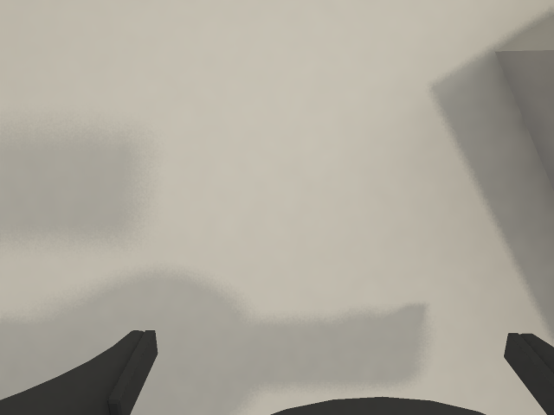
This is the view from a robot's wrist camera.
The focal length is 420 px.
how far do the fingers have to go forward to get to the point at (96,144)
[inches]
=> 0.7
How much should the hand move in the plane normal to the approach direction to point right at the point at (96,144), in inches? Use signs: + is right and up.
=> [-2.3, 1.8]
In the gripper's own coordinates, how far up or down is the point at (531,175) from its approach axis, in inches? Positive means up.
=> 1.4
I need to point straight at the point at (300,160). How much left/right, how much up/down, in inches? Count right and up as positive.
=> [-0.3, 1.6]
